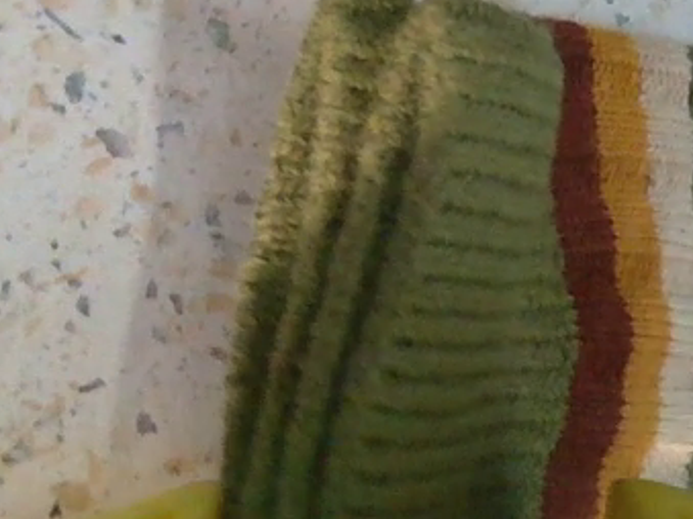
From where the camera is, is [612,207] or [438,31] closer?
[438,31]

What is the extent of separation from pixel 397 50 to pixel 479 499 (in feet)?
0.167

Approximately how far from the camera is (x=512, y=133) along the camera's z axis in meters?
0.085

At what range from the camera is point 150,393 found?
0.319ft

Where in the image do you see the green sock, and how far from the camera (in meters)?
(430, 342), 0.084 meters

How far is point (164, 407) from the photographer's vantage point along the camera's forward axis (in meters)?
0.098

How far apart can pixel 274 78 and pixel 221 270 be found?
0.025 meters

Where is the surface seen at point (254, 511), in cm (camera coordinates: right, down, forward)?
(-0.9, 2.6, 8.6)

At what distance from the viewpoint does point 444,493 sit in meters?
0.087

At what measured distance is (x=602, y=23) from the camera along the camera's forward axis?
0.123 m

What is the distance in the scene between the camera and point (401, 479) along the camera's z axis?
0.084m

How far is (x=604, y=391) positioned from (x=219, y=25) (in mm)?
70

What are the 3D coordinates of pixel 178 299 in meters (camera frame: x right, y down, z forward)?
(-0.020, 0.005, 0.098)

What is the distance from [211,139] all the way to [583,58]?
5.3 cm

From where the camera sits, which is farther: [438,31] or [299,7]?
[299,7]

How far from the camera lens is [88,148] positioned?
0.095 m

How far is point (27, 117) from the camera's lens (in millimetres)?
92
